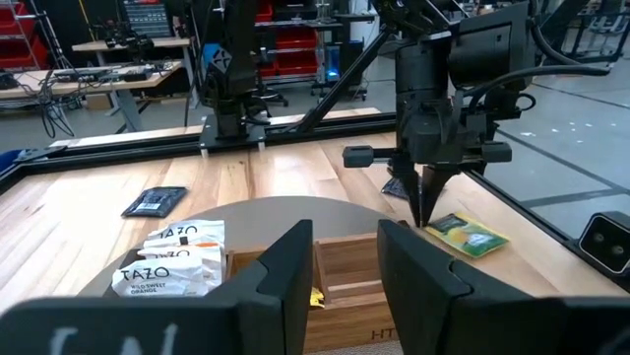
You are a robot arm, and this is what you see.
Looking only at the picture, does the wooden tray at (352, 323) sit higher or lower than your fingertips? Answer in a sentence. In the picture, the wooden tray at (352, 323) appears lower than the fingertips.
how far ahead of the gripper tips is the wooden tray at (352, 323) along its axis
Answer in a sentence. Ignoring sideways offset, the wooden tray is ahead of the fingertips along the tool axis by 4 inches.
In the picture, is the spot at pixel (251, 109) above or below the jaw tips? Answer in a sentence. In the picture, the spot at pixel (251, 109) is above the jaw tips.
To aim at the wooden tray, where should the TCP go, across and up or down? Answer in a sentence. To line the gripper up with the wooden tray, it should move 1 inch right and 5 inches down.
